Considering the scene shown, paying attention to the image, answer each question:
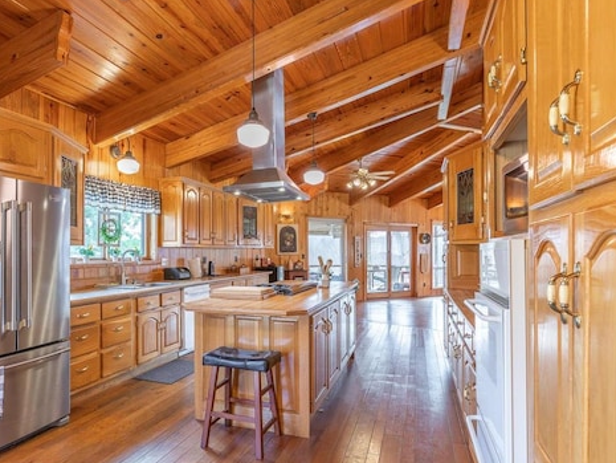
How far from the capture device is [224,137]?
16.2 ft

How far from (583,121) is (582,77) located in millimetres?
86

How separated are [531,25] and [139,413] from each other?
334 centimetres

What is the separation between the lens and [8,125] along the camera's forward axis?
262 centimetres

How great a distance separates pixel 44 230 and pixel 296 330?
1856 millimetres

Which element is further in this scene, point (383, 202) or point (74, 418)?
point (383, 202)

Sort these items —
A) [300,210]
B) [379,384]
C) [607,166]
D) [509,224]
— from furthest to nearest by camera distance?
[300,210] → [379,384] → [509,224] → [607,166]

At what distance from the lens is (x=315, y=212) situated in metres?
9.49

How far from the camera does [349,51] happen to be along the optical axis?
3943 mm

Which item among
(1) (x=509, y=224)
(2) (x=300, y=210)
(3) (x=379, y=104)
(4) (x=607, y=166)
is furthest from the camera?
(2) (x=300, y=210)

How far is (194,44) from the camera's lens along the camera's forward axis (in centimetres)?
327

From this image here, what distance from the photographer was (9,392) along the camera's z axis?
240cm

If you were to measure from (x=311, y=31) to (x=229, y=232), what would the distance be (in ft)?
12.7

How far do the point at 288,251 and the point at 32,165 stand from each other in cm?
637

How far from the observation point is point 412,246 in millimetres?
11145

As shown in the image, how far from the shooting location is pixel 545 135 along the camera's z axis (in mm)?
1165

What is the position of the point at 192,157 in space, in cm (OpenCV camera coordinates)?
(-150, -95, 525)

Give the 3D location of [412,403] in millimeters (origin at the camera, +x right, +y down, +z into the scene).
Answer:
(853, 1427, 3447)

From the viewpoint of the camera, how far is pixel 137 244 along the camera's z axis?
16.4 feet

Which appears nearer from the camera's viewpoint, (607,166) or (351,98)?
(607,166)

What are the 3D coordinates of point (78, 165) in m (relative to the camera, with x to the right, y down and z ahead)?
(-2.02, -0.58, 3.50)

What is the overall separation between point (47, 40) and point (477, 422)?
3.43 m
